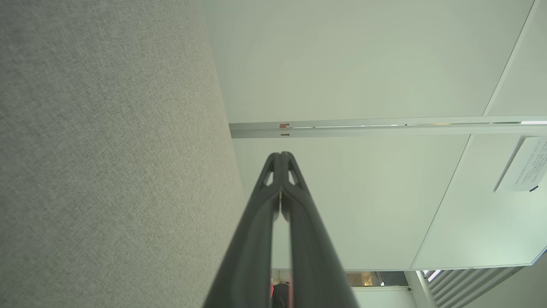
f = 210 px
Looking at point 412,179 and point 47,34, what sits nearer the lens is point 47,34.
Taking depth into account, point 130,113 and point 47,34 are 0.08 m apart.
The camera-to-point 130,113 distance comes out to 0.18 m.
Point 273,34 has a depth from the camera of 0.60 m.
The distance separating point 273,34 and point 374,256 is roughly 1.11 m.
